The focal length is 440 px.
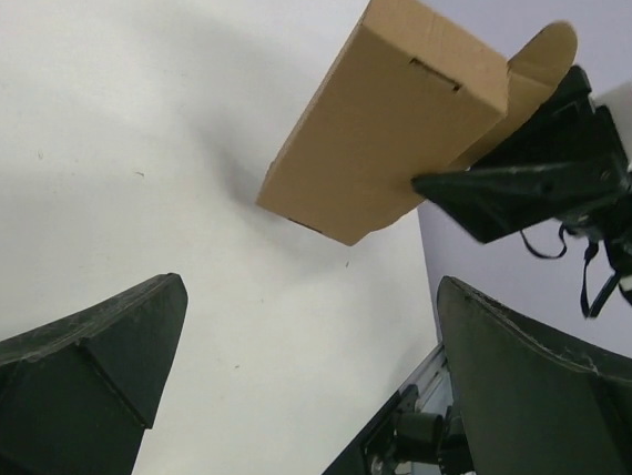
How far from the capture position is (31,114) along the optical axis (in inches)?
9.43

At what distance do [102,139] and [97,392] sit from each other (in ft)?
0.727

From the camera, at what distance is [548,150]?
0.940ft

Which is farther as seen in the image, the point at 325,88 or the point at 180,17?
the point at 180,17

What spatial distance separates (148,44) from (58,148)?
0.370ft

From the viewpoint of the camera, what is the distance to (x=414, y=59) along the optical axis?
214 millimetres

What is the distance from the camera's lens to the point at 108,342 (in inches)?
3.91

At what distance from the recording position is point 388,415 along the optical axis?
22.56 inches

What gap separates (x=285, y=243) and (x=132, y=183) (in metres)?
0.175

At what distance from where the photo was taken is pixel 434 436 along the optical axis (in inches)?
21.06

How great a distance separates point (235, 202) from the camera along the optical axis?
1.234 ft

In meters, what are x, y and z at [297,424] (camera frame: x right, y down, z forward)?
(-0.018, 0.177, 0.411)

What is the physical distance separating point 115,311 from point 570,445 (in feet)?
0.321

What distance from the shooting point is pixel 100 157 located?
272 mm

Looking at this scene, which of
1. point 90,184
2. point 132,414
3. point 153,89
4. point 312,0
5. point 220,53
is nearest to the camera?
point 132,414

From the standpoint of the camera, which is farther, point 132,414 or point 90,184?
point 90,184

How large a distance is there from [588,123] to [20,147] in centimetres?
33.7

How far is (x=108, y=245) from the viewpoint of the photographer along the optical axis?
270mm

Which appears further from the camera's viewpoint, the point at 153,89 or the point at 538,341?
the point at 153,89

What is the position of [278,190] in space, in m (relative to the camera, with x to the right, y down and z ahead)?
(-0.028, -0.035, 0.320)

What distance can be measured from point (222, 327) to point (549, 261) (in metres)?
0.605

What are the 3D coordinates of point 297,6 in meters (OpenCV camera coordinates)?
(-0.023, -0.276, 0.511)

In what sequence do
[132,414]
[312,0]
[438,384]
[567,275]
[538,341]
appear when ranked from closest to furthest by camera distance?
[538,341]
[132,414]
[312,0]
[567,275]
[438,384]
